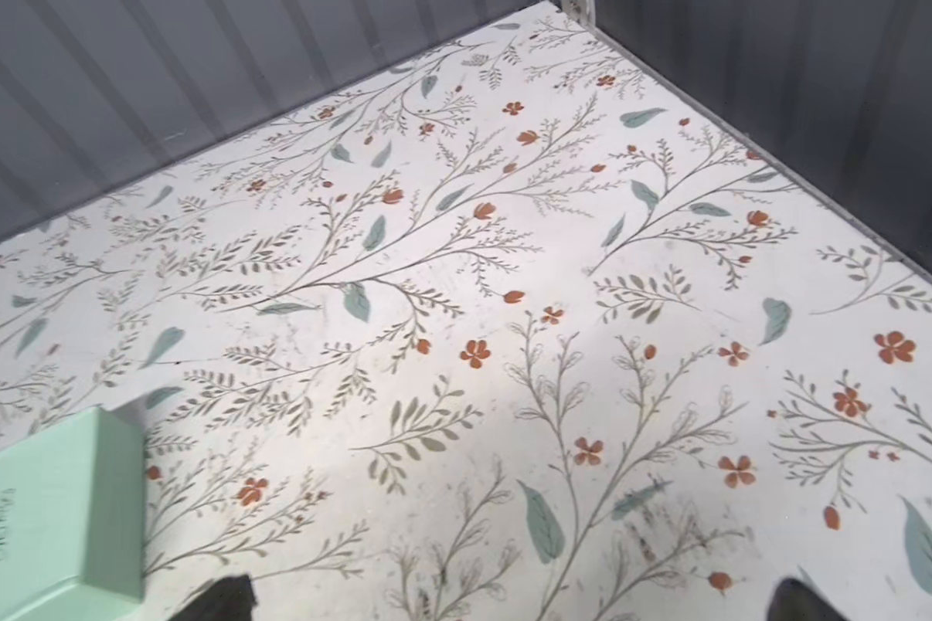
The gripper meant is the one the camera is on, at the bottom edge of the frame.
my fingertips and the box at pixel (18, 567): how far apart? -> approximately 24.4cm
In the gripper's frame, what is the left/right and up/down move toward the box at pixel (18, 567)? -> left: 20.7cm / down: 9.7cm
